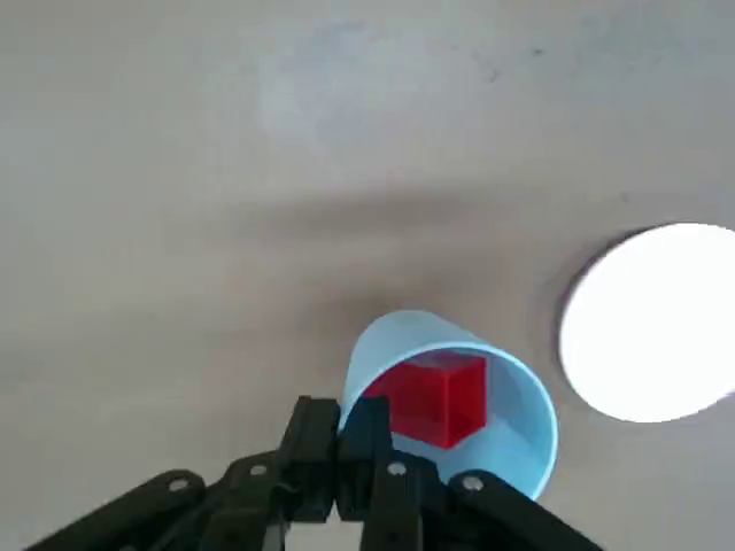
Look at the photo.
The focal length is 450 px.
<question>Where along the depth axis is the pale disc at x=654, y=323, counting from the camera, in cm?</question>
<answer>~38.4 centimetres</answer>
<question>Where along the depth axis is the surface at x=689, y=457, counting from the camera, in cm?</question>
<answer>~43.9 centimetres</answer>
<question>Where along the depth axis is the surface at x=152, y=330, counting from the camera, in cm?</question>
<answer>~38.1 centimetres</answer>
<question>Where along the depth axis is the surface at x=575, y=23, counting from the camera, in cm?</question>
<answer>~31.9 centimetres</answer>
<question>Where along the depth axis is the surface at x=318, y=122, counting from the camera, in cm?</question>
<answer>~33.4 centimetres</answer>
